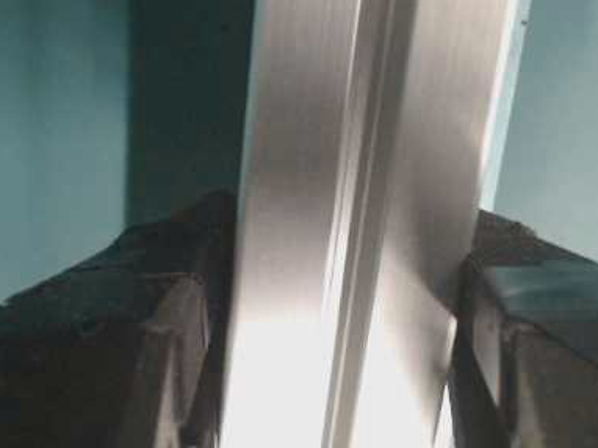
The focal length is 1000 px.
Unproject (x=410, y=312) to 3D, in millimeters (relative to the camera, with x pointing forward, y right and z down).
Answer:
(125, 14, 11)

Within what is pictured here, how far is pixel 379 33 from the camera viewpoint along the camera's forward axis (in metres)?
0.115

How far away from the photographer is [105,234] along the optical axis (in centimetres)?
18.1

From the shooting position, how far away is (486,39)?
0.370ft

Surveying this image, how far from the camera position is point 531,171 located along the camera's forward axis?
18.3cm

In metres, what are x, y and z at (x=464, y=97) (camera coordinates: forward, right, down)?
(0.115, 0.019, -0.015)

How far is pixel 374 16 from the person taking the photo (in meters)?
0.114

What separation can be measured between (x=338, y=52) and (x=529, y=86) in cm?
7.2

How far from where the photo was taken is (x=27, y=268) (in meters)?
0.186

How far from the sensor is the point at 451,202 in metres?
0.120

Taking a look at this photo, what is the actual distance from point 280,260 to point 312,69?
2.4cm

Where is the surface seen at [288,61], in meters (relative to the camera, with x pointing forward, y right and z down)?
(0.113, -0.001, -0.019)

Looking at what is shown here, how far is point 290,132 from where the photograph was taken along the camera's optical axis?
116mm

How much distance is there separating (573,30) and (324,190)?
0.243ft

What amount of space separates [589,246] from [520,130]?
0.093 feet

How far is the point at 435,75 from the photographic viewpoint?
0.373ft
